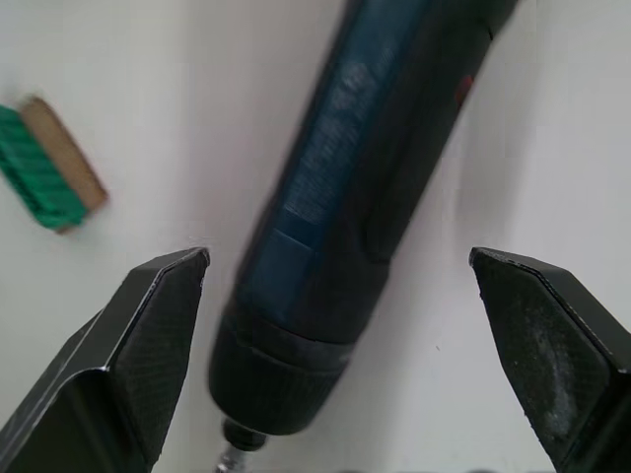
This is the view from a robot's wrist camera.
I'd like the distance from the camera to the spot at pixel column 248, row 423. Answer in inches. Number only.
4.3
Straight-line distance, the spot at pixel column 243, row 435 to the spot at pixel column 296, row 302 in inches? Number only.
2.0
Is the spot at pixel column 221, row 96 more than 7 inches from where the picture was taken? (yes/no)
No.
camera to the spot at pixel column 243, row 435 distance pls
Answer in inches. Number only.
4.6
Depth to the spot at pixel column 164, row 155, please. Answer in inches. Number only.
5.6
